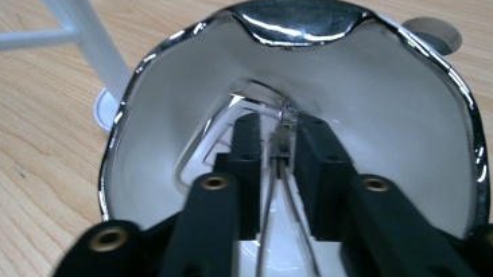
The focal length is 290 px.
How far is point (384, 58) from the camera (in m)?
0.09
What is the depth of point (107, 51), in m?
0.18
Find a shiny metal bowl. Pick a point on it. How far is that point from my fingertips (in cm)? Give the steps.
Where the fingertips would meet: pixel (277, 146), depth ≈ 11.2 cm
Shiny metal bowl: pixel (292, 19), depth ≈ 9.5 cm
Ahead = object depth - fingertip depth = 9.5 - 11.2 = -1.7 cm
Right of the fingertips ≈ 0.4 cm
Down from the fingertips ≈ -4.2 cm
Total distance = √(ahead² + right² + down²) = √((-1.7)² + 0.4² + (-4.2)²) = 4.5 cm
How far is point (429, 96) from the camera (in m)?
0.09
